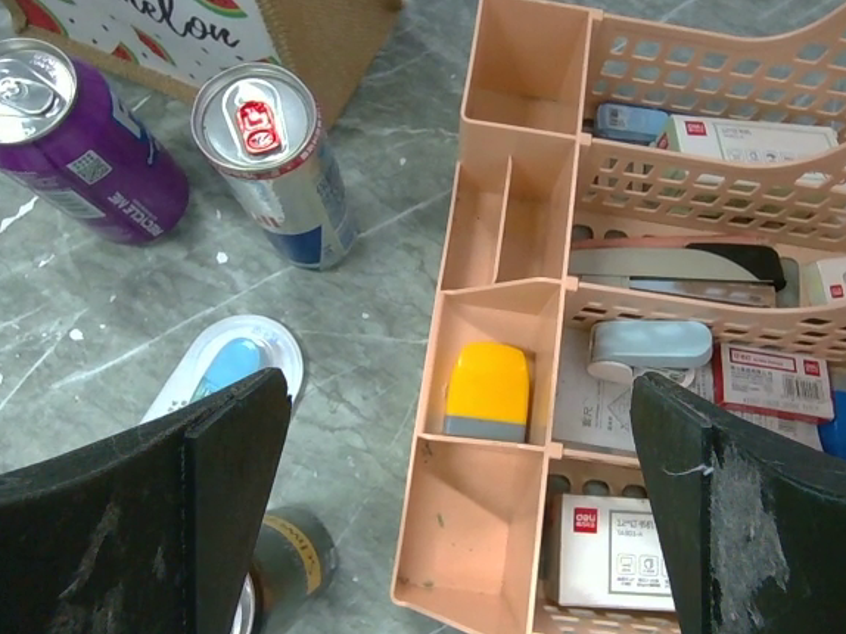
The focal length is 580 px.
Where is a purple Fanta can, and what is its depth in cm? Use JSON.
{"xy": [72, 145], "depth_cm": 26.3}
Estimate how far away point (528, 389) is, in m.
0.310
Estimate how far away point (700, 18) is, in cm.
43.6
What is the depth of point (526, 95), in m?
0.402
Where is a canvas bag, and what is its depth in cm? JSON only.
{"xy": [164, 24], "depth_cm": 31.5}
